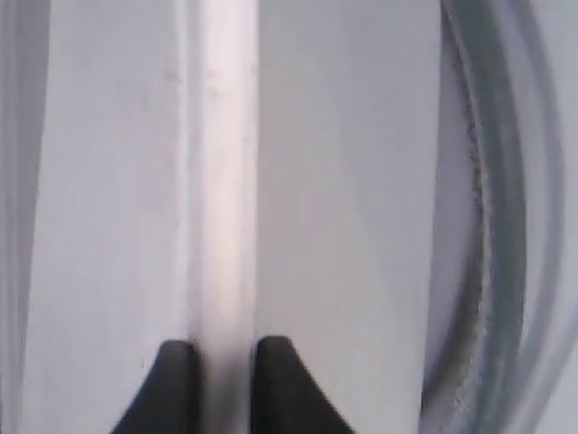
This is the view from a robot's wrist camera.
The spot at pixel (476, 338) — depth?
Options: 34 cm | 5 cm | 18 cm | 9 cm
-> 18 cm
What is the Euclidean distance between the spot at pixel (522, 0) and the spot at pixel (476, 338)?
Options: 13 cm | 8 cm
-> 8 cm
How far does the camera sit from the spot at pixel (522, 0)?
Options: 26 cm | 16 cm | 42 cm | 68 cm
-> 16 cm
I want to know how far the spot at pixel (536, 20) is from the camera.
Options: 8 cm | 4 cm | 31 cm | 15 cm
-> 15 cm
